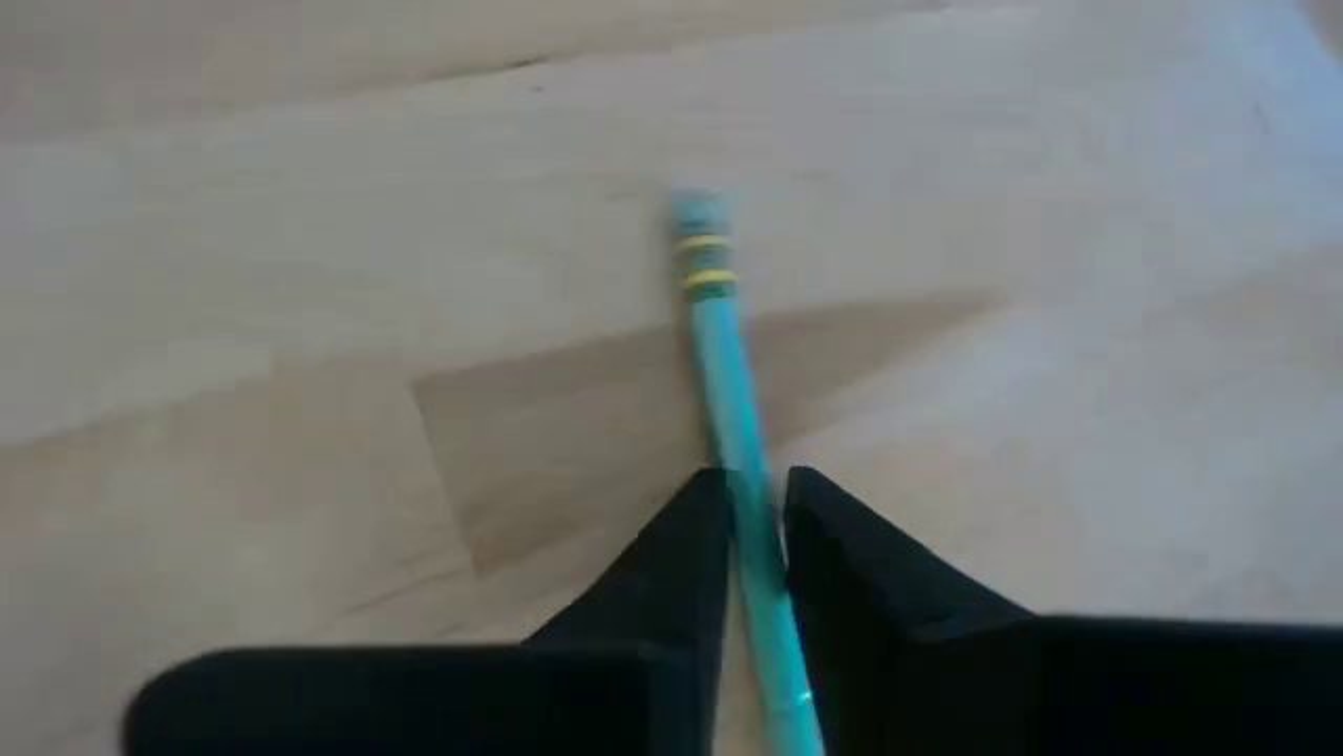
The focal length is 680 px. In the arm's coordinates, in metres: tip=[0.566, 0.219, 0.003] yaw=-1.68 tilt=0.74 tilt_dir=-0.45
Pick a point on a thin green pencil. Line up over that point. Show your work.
Thin green pencil: at (718, 339)
Spot straight below the gripper: (747, 496)
Gap right in the picture ≈ -0.012 m
Gap up in the picture ≈ 0.018 m
Picture right, in the arm's axes = (cos(yaw), sin(yaw)) = (cos(-1.68), sin(-1.68)) = (-0.109, -0.994)
Picture up, in the arm's axes = (-sin(yaw), cos(yaw)) = (0.994, -0.109)
Move = gap right * picture right + gap up * picture up = -0.012 * (-0.109, -0.994) + 0.018 * (0.994, -0.109) = (0.019, 0.010) m
Goal = tip + move = (0.566, 0.219) + (0.019, 0.010) = (0.585, 0.229) m
Length of the move = sqrt(0.019^2 + 0.010^2) = 0.021 m
Lined up before the move (within 0.02 m)? 0.021 >= 0.02, so no
